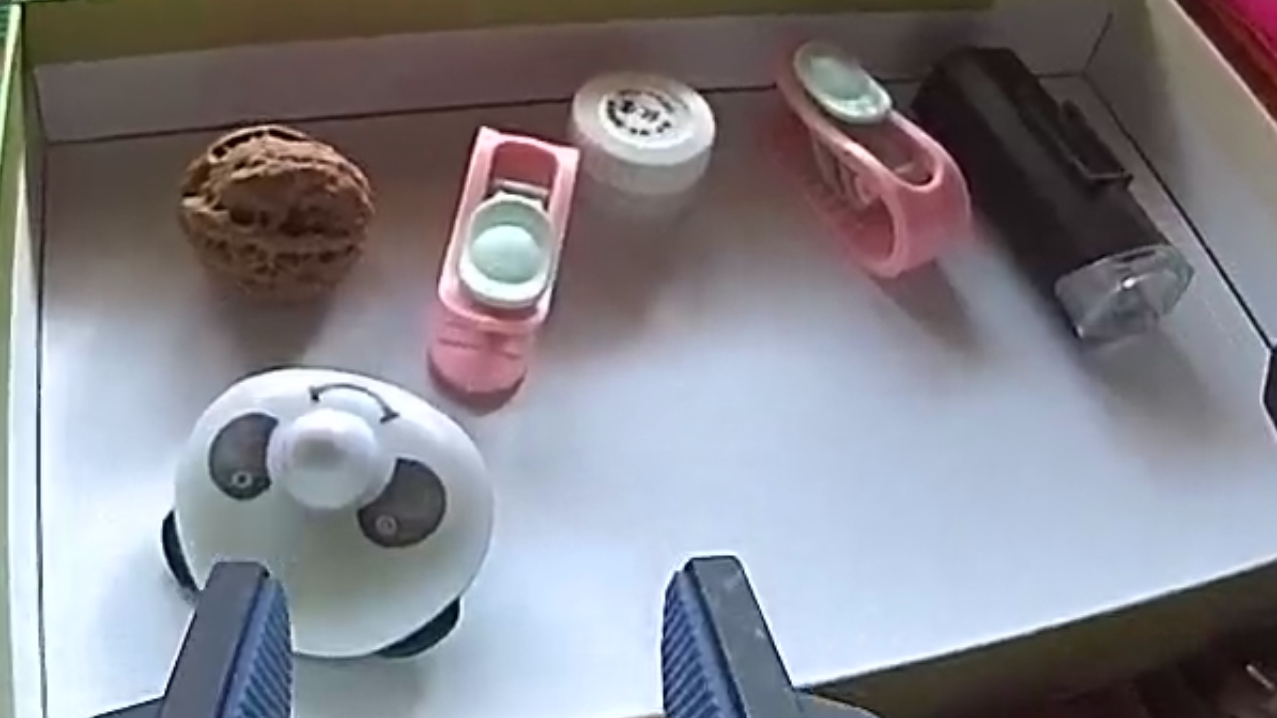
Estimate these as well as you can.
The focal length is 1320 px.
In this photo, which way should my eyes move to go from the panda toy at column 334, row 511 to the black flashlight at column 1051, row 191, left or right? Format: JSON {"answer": "right"}
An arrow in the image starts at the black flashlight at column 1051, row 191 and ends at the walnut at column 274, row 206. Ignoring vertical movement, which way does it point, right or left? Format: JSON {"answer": "left"}
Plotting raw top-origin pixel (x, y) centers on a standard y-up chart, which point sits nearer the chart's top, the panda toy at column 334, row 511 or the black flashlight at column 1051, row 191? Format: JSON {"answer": "the panda toy"}
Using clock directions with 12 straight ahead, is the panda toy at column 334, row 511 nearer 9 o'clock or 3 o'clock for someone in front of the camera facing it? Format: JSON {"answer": "3 o'clock"}
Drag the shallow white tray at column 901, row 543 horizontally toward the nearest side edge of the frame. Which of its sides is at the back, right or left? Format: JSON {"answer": "left"}
